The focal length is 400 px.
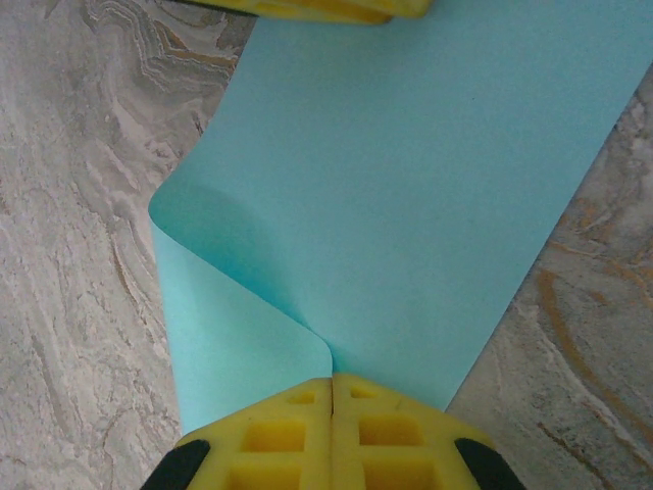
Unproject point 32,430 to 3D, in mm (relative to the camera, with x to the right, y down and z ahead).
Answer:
(-116, 73, 155)

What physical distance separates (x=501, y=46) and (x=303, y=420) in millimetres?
87

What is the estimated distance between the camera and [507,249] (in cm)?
8.3

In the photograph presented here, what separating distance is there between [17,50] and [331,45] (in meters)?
0.17

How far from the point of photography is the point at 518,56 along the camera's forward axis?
8.4 centimetres

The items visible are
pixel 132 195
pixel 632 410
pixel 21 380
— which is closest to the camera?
pixel 632 410

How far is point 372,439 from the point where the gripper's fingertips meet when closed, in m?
0.02

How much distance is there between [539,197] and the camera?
0.08 meters

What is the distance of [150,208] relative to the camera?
13.3 cm

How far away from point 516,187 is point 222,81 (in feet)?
0.30

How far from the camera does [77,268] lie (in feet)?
0.49

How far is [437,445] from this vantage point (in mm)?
61

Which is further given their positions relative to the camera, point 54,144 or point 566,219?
point 54,144

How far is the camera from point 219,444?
63 millimetres

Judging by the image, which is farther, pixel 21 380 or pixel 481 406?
pixel 21 380

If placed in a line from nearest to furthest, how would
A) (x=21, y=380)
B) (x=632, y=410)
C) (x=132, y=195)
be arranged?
(x=632, y=410) < (x=132, y=195) < (x=21, y=380)

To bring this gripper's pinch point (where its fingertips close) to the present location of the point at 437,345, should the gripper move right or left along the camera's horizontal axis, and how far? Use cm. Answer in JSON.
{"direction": "right", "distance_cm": 2.3}

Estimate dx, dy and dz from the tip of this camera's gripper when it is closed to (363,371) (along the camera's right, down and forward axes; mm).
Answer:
(7, -6, 1)

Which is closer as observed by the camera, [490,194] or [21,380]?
[490,194]

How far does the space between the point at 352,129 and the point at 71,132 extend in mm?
126

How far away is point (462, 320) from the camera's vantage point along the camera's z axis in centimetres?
8.6

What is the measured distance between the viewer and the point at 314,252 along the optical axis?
103 mm

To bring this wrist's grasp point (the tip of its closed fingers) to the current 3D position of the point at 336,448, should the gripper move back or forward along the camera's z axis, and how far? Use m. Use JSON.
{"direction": "back", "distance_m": 0.032}

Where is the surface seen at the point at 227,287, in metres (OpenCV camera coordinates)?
(-0.029, 0.012, 0.115)

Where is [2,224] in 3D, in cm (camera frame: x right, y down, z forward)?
(-14.8, -1.0, 17.9)
